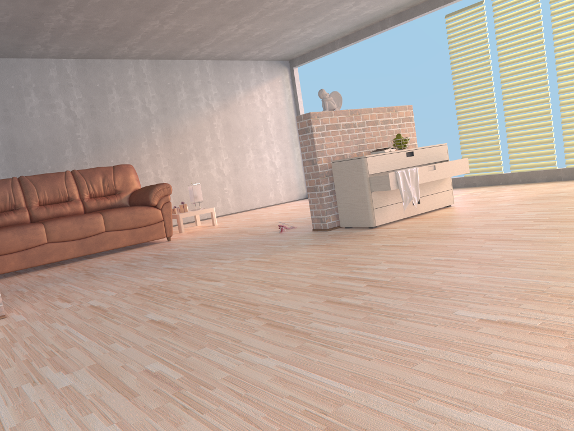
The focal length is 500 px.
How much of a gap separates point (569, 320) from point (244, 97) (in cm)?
724

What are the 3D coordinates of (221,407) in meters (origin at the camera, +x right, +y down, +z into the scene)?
(-0.18, 0.52, 1.35)

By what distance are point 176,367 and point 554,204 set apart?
3436 mm

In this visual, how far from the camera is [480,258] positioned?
256 cm

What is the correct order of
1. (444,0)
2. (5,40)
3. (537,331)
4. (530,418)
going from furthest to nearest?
(444,0)
(5,40)
(537,331)
(530,418)

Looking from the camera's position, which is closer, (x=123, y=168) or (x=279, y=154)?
(x=123, y=168)

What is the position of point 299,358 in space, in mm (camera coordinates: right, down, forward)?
(41, 463, 1606)

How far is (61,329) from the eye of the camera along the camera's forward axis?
2447 millimetres

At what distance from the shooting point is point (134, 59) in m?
7.12

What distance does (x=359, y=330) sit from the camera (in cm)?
178

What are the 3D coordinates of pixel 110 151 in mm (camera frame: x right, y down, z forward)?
(-2450, -884, 6908)

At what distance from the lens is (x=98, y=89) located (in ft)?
22.4

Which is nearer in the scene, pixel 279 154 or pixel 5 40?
pixel 5 40

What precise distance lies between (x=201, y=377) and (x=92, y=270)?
3033mm

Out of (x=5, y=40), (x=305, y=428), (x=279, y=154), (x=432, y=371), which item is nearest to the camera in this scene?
(x=305, y=428)

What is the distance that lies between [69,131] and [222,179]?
2.36 m

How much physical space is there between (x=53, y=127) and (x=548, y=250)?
19.8 feet

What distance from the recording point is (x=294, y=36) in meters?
7.24

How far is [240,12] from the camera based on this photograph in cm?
579

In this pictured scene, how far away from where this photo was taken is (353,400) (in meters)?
1.28

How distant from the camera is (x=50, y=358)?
2.01 meters

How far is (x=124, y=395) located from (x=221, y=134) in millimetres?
6735

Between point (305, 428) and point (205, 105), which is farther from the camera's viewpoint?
point (205, 105)
